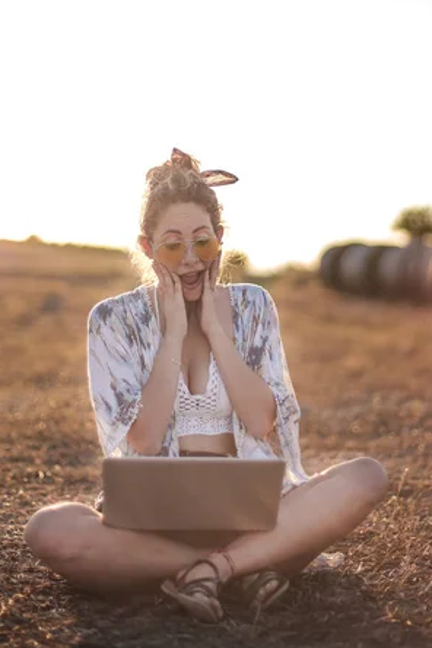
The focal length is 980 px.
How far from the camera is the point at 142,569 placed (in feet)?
10.1

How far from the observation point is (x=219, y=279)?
3.72 meters

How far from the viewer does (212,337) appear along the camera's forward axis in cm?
345

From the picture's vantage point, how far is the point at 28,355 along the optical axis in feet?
39.9

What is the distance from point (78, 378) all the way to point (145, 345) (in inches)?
262

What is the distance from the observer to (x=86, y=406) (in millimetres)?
7992

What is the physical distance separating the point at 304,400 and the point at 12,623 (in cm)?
576

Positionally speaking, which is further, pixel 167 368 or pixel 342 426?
pixel 342 426

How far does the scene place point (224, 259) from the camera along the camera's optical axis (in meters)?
3.70

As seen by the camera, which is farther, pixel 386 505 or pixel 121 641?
pixel 386 505

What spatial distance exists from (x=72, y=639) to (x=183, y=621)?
1.13ft

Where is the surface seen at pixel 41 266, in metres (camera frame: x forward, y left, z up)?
(35.12, 6.30, 2.08)

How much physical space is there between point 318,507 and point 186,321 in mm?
791

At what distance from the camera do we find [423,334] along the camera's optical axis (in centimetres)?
1474

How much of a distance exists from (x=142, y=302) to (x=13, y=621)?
1.21m

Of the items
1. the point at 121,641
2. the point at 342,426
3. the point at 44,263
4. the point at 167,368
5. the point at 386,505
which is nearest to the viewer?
the point at 121,641

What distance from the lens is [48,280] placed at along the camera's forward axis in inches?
1220

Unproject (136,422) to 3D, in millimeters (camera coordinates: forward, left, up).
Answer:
(3328, 271, -335)

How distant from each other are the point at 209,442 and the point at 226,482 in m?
0.70

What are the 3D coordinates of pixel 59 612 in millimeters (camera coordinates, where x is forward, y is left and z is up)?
(3054, 489, -898)

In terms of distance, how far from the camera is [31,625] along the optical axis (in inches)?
115

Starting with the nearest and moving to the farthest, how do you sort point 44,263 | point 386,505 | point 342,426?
1. point 386,505
2. point 342,426
3. point 44,263

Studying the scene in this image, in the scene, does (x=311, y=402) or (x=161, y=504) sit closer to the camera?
(x=161, y=504)
